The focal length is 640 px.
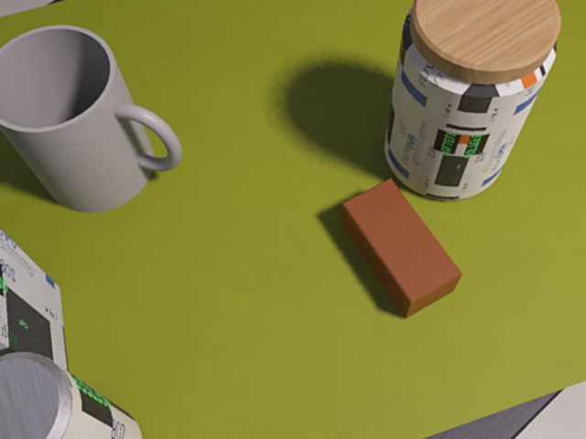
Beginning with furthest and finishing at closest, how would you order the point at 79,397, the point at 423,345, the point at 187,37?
the point at 187,37 > the point at 423,345 > the point at 79,397

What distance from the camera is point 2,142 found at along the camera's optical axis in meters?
0.505

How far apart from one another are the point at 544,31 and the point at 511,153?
0.146 m

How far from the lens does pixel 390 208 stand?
42.8 centimetres

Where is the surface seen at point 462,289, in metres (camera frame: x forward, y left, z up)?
(0.436, -0.115, -0.047)

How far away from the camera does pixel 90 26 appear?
557 mm

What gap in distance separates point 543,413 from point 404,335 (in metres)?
0.711

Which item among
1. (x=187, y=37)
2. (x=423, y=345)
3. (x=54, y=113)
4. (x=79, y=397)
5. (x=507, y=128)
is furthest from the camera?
(x=187, y=37)

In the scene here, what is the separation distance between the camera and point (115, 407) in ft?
1.189

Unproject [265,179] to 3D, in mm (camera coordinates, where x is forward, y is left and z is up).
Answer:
(481, 21, 30)

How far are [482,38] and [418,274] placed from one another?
0.481 feet

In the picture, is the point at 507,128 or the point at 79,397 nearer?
the point at 79,397

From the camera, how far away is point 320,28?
0.546m

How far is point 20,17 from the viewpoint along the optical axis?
56.5 centimetres

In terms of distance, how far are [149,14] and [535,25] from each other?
34.0 centimetres

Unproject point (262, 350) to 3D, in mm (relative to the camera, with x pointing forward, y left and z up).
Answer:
(422, 20, -86)

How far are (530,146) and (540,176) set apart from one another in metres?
0.027

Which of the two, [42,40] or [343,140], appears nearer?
[42,40]

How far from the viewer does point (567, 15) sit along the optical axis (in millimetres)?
542

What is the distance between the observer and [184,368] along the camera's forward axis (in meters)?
0.419

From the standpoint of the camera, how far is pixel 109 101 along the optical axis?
397 mm

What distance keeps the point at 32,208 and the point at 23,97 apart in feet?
0.274
